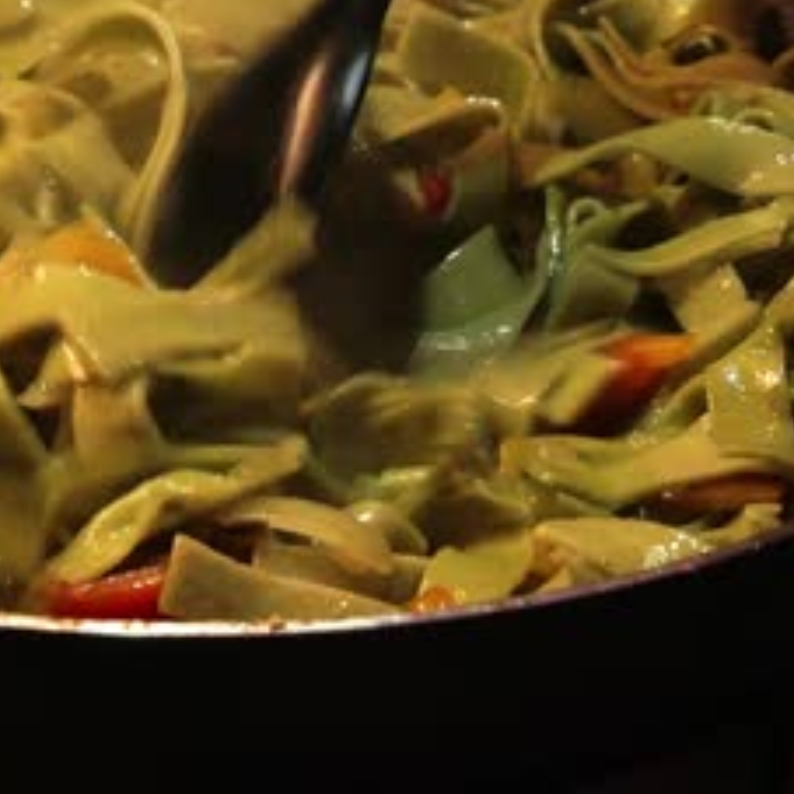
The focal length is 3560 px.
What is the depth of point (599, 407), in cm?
59.5
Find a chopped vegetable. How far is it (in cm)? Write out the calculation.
Position in the image: (113, 596)
Opposite edges: (47, 606), (166, 582)
Span in pixels = √((166 - 47)² + (606 - 582)²) = 121 px
True span ≈ 1.8 cm
Depth = focal length · true span / span in pixels = 3560 · 1.8 / 121 = 53.0 cm
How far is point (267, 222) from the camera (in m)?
0.598
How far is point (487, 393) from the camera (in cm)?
59.4
